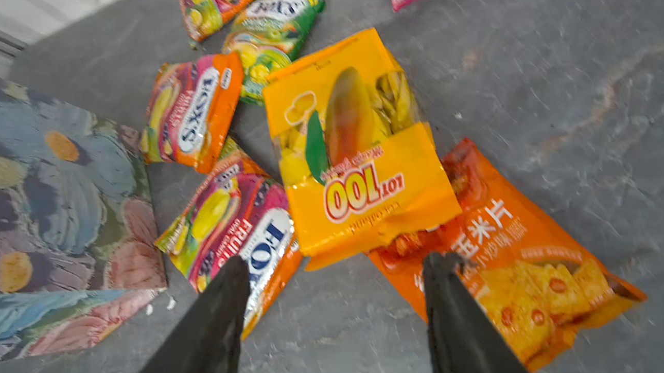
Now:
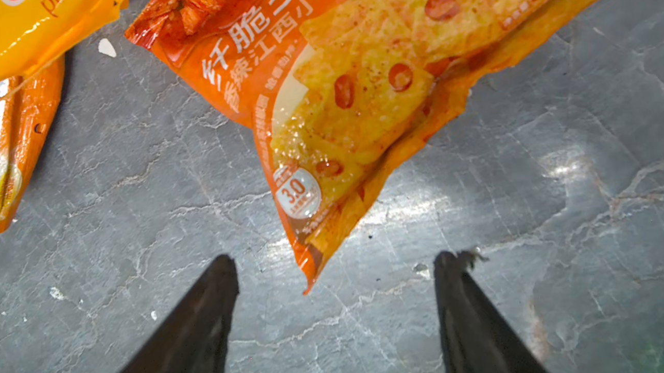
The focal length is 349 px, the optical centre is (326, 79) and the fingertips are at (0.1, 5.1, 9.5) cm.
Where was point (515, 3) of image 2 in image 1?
[596, 294]
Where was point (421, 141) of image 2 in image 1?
[548, 358]
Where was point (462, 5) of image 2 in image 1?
[568, 288]
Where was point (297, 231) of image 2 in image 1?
out of view
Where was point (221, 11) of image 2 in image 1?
[422, 247]
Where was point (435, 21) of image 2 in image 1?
[555, 292]
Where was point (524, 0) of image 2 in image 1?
[600, 294]
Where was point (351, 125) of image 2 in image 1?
[509, 337]
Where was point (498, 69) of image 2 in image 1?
[590, 328]
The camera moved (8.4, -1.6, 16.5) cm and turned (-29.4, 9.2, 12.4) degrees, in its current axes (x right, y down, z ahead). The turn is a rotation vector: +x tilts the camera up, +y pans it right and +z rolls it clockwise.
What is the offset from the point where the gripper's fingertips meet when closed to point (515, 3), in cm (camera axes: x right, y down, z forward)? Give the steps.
In image 1: (596, 294)
Lens distortion: small, but non-square pixels can throw off triangulation
Depth ≈ 10.2 cm
Right of the camera = (x − centre x) × depth / focal length = (515 − 326) × 10.2 / 349 = 5.5 cm
Down from the camera = (y − centre y) × depth / focal length = (3 − 79) × 10.2 / 349 = -2.2 cm
From the fingertips = (right, down, depth) − fingertips = (5.5, -2.2, 10.2) − (0.1, 5.1, 9.5) = (5.4, -7.3, 0.7) cm
Would closing now pinch that exact spot? no
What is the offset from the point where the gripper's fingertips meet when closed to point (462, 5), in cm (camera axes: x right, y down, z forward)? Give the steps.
In image 1: (568, 288)
Lens distortion: small, but non-square pixels can throw off triangulation
Depth ≈ 10.4 cm
Right of the camera ≈ 4.0 cm
Down from the camera ≈ -2.0 cm
From the fingertips = (right, down, depth) − fingertips = (4.0, -2.0, 10.4) − (0.1, 5.1, 9.5) = (3.9, -7.1, 0.9) cm
Would closing now pinch that exact spot? no
